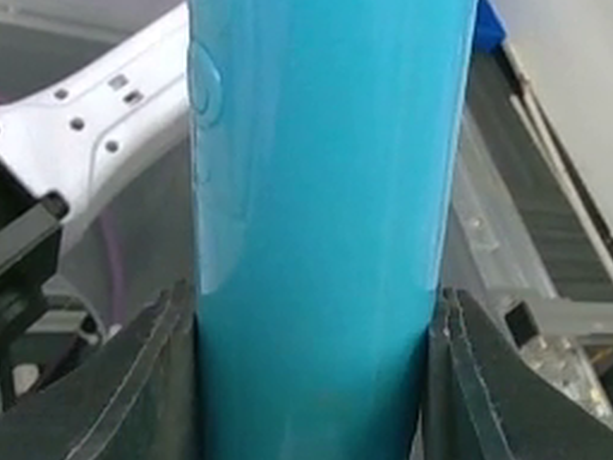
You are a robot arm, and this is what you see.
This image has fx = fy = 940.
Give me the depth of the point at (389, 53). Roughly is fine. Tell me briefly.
Looks like 100 millimetres.
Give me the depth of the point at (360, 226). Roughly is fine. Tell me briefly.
Looks like 110 millimetres.
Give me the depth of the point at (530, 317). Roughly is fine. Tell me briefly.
Looks like 773 millimetres.
